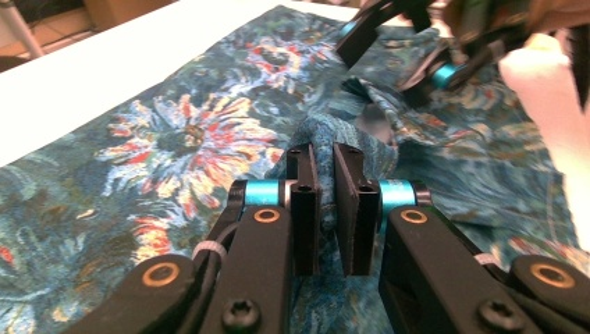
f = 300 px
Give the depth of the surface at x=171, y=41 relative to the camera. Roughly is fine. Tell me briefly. Its depth is about 37 centimetres.
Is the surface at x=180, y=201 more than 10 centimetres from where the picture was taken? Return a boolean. true
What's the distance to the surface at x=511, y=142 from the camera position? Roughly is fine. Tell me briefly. It's roughly 22 centimetres from the lens.
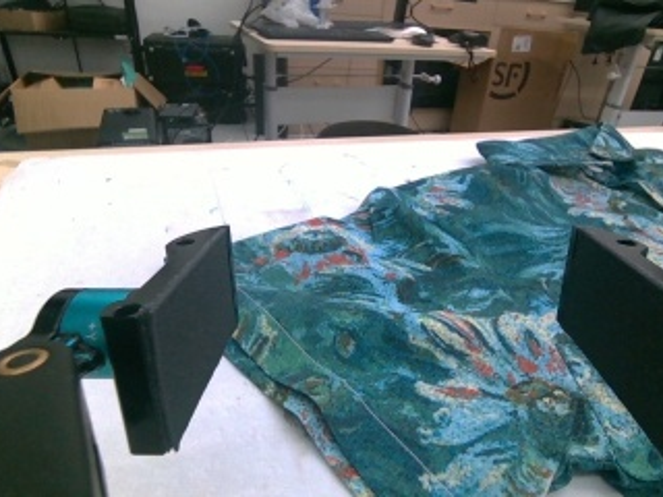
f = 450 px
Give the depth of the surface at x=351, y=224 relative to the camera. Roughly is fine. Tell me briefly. Its depth is about 28 centimetres.
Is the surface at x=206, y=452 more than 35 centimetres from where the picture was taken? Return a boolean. false
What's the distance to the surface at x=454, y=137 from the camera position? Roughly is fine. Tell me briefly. It's roughly 46 centimetres from the lens.
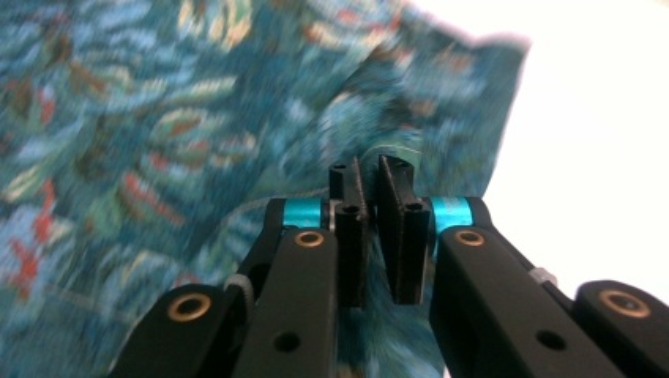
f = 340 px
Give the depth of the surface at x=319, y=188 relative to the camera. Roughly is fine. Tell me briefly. Its depth is about 11 centimetres.
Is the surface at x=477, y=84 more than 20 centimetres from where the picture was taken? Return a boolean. false
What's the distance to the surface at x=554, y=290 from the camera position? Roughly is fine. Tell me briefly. It's roughly 7 centimetres from the lens.
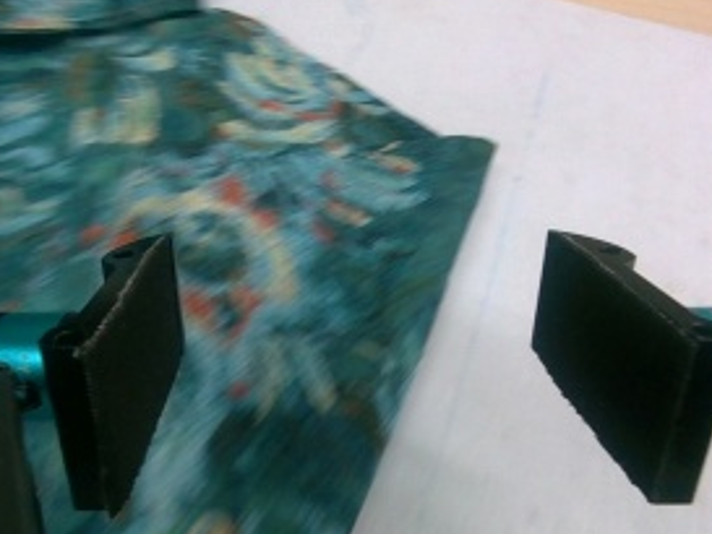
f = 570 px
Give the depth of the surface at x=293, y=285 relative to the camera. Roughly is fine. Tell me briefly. Its depth is about 16 centimetres.
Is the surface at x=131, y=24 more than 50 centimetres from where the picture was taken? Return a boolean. false
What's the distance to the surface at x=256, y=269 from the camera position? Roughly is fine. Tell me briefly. It's roughly 16 centimetres from the lens.
